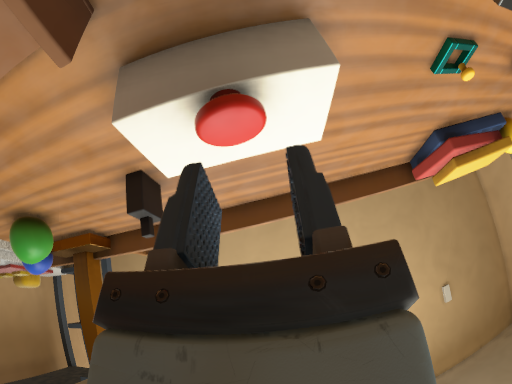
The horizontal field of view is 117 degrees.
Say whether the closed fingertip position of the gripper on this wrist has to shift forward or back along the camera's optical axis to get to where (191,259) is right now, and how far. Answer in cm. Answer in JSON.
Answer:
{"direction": "back", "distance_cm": 4.2}

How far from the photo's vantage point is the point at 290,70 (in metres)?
0.155

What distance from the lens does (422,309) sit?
1941 mm

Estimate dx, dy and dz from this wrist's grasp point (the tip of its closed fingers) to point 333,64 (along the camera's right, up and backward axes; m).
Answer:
(0.057, 0.084, -0.023)

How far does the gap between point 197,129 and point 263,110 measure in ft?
0.143

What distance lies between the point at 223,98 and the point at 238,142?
4.3 cm

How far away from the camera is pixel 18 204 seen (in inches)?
12.76

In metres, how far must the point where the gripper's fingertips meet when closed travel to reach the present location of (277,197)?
0.485

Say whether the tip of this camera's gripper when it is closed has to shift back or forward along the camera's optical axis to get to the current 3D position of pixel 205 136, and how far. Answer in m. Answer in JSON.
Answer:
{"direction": "forward", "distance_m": 0.029}

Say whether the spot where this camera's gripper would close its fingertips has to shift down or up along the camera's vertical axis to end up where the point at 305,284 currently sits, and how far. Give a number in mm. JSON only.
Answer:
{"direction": "down", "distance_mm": 29}

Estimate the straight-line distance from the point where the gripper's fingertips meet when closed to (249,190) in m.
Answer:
0.409

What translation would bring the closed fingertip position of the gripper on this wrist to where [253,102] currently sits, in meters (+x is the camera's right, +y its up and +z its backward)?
(0.001, 0.049, -0.014)

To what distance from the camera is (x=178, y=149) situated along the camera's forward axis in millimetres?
213

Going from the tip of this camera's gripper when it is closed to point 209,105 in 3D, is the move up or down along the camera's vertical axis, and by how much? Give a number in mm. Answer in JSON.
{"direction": "up", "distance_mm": 46}

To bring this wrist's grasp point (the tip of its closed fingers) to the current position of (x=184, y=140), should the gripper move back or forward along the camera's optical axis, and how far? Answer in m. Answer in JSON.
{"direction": "forward", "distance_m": 0.071}

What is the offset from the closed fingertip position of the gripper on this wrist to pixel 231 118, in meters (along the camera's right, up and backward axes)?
(-0.012, 0.040, -0.018)

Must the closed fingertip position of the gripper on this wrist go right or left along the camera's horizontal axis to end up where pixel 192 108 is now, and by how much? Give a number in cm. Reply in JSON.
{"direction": "left", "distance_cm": 4.2}

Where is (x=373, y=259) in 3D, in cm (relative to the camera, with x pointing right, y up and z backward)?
(3.1, -1.8, -6.1)

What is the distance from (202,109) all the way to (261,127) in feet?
0.140

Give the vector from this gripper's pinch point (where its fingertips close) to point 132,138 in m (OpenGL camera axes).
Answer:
(-0.095, 0.037, -0.048)
